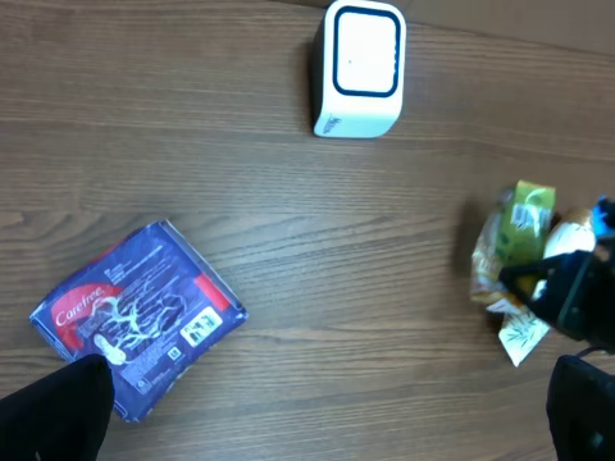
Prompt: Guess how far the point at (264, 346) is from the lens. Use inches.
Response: Roughly 16.9 in.

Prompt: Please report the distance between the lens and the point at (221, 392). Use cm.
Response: I'd say 41.3 cm.

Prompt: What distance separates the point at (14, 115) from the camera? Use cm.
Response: Its depth is about 40.3 cm.

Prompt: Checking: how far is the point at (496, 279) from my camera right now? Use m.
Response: Looks like 0.437 m.

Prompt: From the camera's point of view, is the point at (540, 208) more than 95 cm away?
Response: No

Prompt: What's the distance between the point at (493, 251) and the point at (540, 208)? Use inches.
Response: Somewhere around 2.6 in.

